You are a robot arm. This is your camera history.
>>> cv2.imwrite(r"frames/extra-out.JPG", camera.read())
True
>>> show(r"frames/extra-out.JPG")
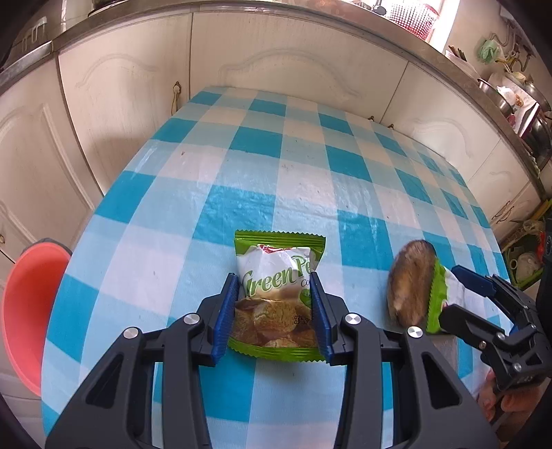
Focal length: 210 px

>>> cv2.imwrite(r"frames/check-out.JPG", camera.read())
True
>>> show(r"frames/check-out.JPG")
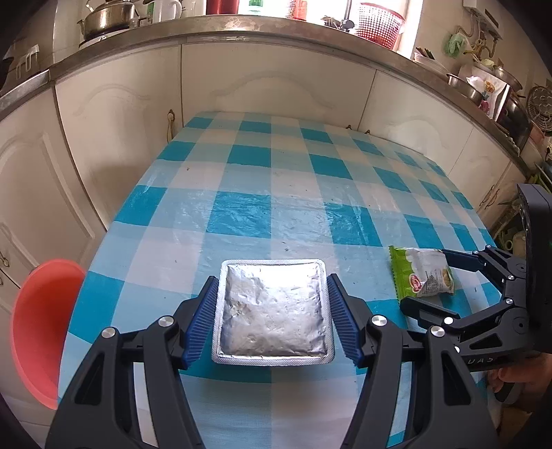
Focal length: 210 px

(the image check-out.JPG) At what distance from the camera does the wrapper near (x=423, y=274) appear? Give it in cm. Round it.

About 15 cm.

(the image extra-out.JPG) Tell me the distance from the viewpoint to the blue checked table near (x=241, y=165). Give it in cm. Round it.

About 20 cm.

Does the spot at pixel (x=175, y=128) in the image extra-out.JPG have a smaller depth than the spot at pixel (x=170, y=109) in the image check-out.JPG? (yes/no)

Yes.

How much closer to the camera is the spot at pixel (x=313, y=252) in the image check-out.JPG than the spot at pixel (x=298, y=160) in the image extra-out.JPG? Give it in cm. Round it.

5 cm.

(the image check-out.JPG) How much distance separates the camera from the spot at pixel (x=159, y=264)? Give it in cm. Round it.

About 14 cm.

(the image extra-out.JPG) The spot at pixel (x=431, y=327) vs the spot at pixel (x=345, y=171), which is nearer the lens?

The spot at pixel (x=431, y=327).

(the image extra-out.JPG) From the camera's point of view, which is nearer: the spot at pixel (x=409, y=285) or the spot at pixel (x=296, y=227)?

The spot at pixel (x=409, y=285).

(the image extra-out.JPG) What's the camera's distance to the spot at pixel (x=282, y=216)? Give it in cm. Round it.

About 17 cm.

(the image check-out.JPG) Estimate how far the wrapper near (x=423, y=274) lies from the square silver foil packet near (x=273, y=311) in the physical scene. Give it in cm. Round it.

About 14 cm.

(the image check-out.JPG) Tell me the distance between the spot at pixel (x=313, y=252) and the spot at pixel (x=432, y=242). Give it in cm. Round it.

About 17 cm.

